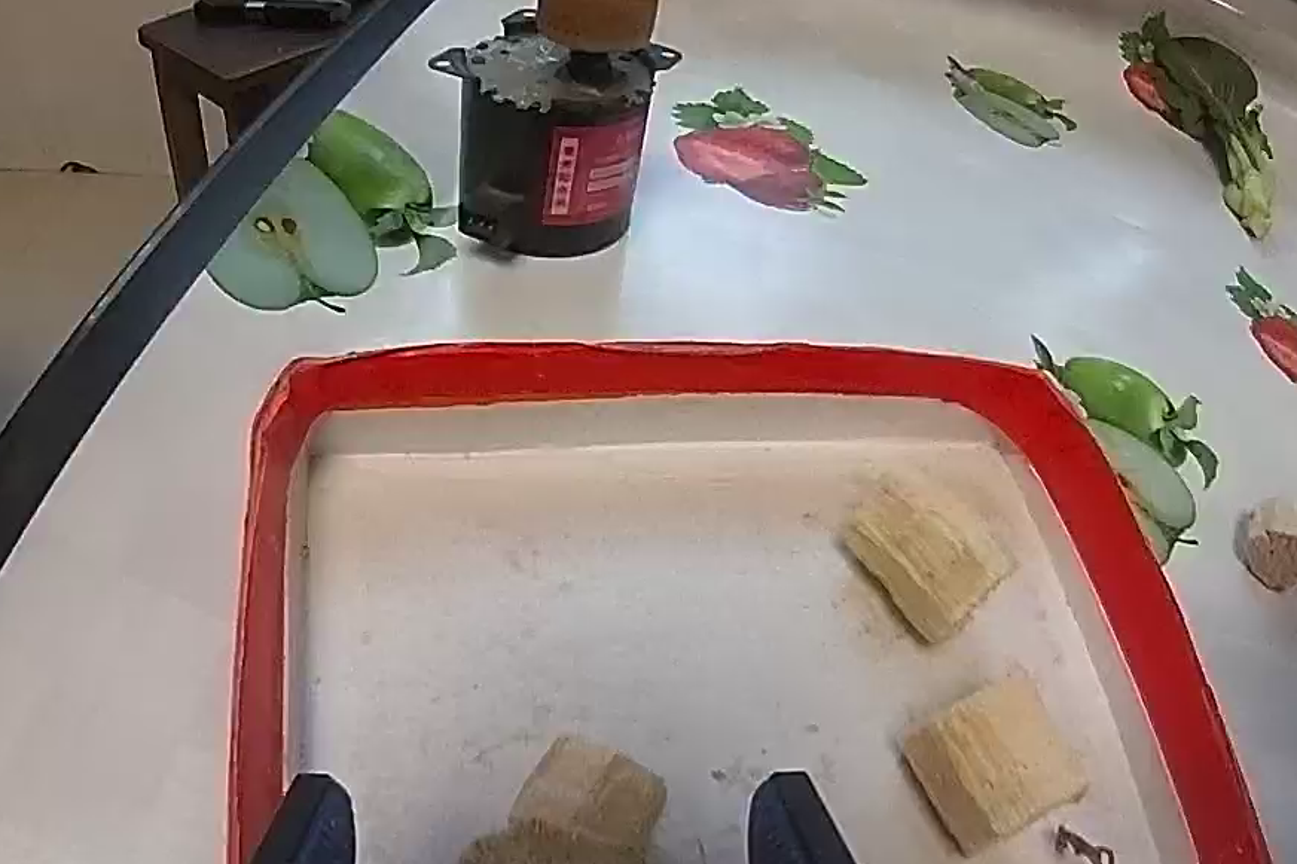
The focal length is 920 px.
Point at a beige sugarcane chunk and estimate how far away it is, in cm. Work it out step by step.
Position in the image: (591, 788)
Edge pixels: (529, 776), (662, 806)
Size in pixels = sqrt((662 - 529)^2 + (806 - 776)^2) = 136 px
Physical size ≈ 2.4 cm
Distance = focal length * physical size / size in pixels = 920 * 2.4 / 136 = 16.2 cm
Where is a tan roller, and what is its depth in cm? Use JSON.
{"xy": [598, 3], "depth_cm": 21.6}
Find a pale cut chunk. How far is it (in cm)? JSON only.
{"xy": [986, 762], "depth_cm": 16.1}
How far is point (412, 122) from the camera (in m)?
0.29
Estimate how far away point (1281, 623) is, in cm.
22.3
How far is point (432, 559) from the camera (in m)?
0.20
